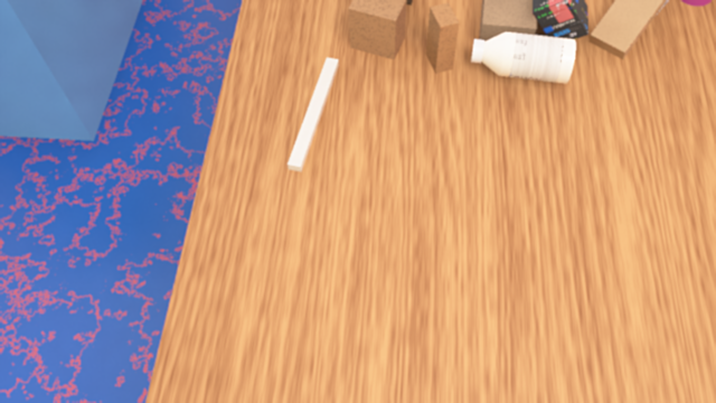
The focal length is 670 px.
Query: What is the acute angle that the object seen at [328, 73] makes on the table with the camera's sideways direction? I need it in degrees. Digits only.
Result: 76
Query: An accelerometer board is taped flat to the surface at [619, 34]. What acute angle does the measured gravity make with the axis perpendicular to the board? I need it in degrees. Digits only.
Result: 20
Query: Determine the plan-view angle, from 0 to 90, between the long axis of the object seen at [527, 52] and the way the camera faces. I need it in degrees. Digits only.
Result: 77
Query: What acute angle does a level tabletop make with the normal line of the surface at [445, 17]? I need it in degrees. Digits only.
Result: 90
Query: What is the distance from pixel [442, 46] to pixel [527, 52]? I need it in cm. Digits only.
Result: 10.9
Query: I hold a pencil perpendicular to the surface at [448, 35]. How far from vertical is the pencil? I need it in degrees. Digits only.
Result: 90
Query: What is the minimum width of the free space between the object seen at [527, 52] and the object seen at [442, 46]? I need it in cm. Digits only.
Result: 2.3
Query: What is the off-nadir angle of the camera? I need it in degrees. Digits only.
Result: 31
